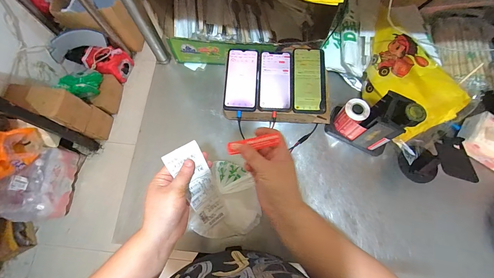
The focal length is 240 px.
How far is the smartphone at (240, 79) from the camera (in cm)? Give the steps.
Edges: (243, 49), (239, 110)
Physical size across the view ≈ 14.5 cm
Size in the image = √((243 − 239)² + (110 − 49)²) = 61 px
Depth = focal length × physical size / size in the image = 240 × 14.5 / 61 = 57.0 cm
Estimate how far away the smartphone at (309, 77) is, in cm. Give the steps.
Edges: (309, 49), (309, 113)
Physical size across the view ≈ 15.0 cm
Size in the image = 113 − 49 = 64 px
Depth = focal length × physical size / size in the image = 240 × 15.0 / 64 = 56.2 cm
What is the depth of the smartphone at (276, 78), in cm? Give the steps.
Edges: (276, 52), (274, 111)
Physical size across the view ≈ 13.9 cm
Size in the image = √((276 − 274)² + (111 − 52)²) = 59 px
Depth = focal length × physical size / size in the image = 240 × 13.9 / 59 = 56.5 cm
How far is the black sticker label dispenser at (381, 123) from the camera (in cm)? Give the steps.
Edges: (325, 130), (425, 112)
Physical size across the view ≈ 23.1 cm
Size in the image = √((425 − 325)² + (130 − 112)²) = 102 px
Depth = focal length × physical size / size in the image = 240 × 23.1 / 102 = 54.4 cm
